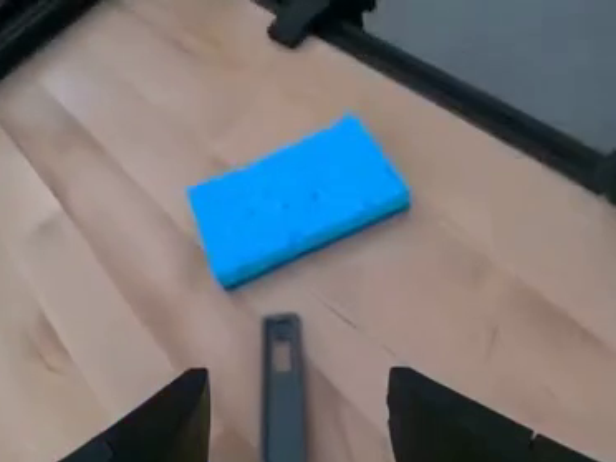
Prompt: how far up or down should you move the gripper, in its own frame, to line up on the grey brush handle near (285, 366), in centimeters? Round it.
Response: Down by 6 cm

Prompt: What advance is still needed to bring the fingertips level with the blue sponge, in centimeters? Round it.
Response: Around 18 cm

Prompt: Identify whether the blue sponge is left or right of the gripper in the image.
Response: Right

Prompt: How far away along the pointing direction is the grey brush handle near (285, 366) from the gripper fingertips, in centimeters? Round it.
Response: Around 13 cm

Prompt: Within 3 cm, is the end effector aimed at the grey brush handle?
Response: No

